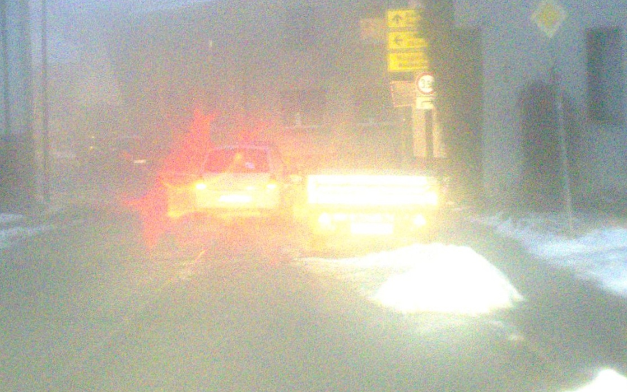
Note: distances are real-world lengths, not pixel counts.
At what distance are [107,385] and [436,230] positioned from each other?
43.7 feet

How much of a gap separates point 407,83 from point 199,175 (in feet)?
71.2

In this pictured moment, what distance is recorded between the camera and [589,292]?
17.8 meters

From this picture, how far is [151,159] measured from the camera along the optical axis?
2948 inches

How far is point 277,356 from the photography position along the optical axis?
1329 cm

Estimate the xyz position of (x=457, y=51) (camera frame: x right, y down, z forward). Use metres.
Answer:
(3.58, -3.57, 47.86)

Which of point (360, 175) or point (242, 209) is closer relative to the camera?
point (360, 175)

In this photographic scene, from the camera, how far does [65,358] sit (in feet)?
44.0

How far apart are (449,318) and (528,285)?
2.86 ft

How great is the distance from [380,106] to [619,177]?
711 inches

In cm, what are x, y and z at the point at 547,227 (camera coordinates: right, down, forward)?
(323, 42, 2670)

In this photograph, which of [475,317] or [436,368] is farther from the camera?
[475,317]

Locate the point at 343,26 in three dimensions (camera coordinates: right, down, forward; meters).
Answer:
(0.74, -4.20, 47.89)

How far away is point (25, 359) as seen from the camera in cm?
1326

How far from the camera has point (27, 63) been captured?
115ft

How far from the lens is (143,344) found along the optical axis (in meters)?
14.1

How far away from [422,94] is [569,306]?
104 feet

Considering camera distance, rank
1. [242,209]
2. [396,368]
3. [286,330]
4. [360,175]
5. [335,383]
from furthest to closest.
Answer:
1. [242,209]
2. [360,175]
3. [286,330]
4. [396,368]
5. [335,383]

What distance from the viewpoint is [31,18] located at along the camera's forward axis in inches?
1371

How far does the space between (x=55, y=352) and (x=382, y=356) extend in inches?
90.1

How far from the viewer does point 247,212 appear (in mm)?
33566

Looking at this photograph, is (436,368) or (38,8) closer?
(436,368)

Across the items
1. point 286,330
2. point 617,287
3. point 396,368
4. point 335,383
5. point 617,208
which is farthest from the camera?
point 617,208
